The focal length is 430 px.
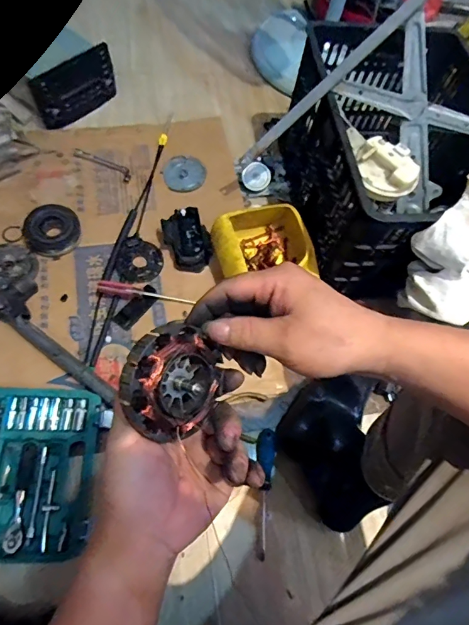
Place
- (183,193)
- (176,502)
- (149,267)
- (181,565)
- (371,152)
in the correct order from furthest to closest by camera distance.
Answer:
(183,193), (149,267), (371,152), (181,565), (176,502)

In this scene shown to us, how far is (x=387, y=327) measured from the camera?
288 millimetres

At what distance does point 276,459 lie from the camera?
759 mm

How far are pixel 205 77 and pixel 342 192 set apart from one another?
2.228 ft

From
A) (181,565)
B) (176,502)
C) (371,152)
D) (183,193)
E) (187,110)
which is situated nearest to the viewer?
(176,502)

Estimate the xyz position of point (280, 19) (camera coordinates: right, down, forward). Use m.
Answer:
(0.136, -0.861, 1.266)

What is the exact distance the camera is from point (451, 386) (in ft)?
0.943

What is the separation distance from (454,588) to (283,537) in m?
0.394

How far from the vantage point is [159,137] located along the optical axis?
1.032m

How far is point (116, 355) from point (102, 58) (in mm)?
719

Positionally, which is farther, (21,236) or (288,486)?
(21,236)

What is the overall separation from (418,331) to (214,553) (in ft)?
1.864

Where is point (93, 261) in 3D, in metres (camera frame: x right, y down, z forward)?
(-0.286, -0.103, 0.878)

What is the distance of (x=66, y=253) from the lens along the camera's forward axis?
2.920 ft

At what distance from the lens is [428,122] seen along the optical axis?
0.775 metres

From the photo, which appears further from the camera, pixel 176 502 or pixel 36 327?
pixel 36 327

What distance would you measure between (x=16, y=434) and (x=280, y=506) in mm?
449

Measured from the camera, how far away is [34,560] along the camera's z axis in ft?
2.097

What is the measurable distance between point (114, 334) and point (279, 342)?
1.935 feet

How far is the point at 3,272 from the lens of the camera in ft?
2.751

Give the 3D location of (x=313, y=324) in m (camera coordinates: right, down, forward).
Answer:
(0.051, 0.008, 0.277)

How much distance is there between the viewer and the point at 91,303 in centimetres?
83.9

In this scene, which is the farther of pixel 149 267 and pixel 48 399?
pixel 149 267
